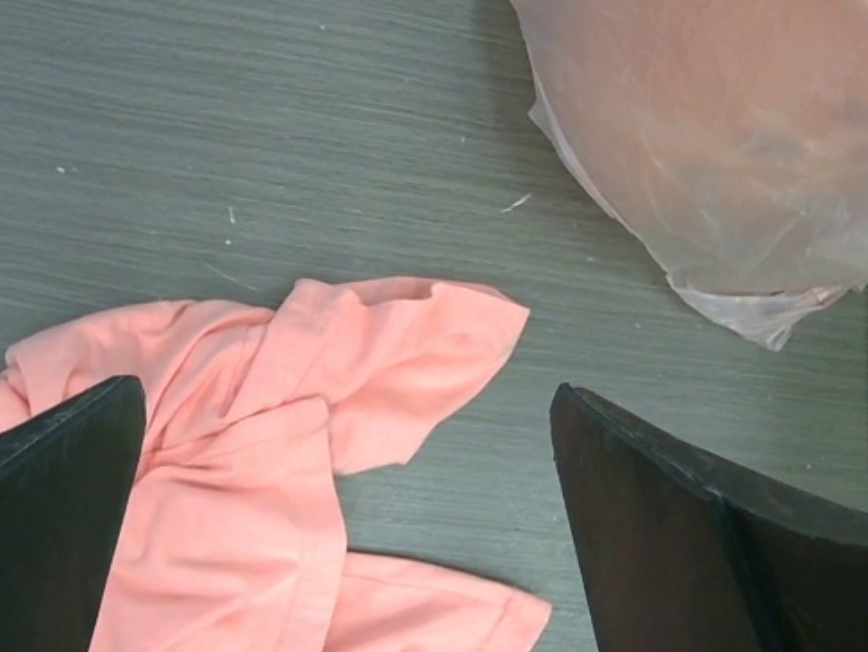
Q1. How far should the end effector advance along its axis to be level with the salmon-pink fabric cloth @ x=242, y=624?
A1. 2.5 cm

Q2. Horizontal alignment with the salmon-pink fabric cloth @ x=242, y=624 requires moving which way, left or right?
A2. left

